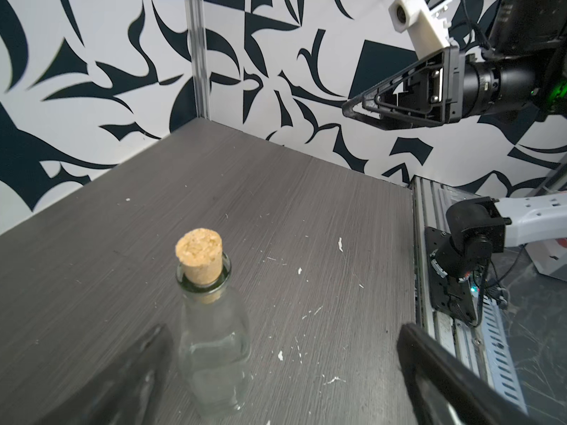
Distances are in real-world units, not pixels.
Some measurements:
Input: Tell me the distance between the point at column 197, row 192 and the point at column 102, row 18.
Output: 36.7 cm.
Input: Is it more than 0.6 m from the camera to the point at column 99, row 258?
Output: Nope.
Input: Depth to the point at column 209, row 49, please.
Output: 68.6 cm.
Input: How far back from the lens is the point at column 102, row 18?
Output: 45.4 cm.
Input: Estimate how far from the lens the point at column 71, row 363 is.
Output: 30.1 cm.
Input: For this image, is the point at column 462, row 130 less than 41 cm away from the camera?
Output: Nope.
